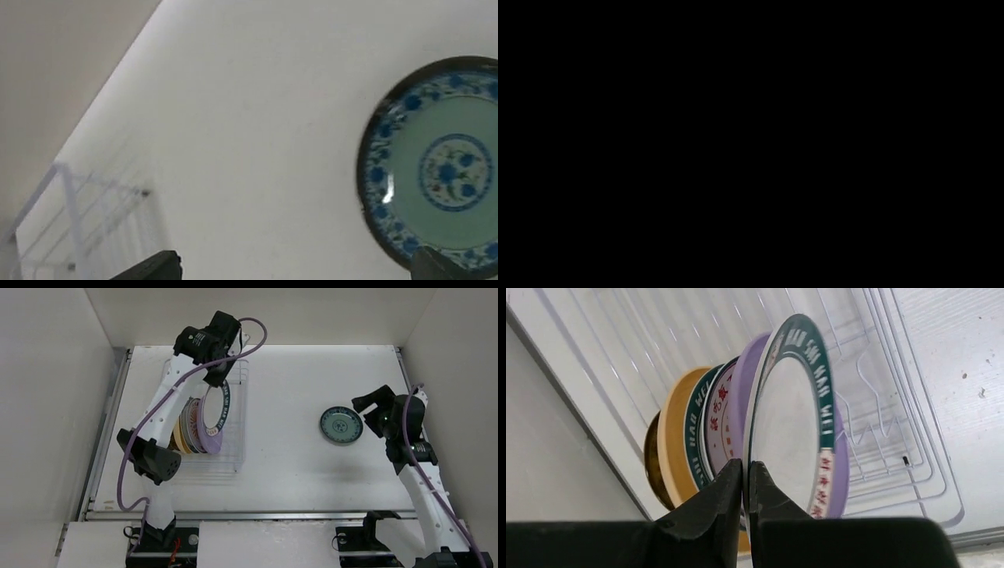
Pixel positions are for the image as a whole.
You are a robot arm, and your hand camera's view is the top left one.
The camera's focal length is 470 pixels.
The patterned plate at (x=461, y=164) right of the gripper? Yes
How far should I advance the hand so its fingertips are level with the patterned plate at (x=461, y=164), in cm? It's 13.9 cm.
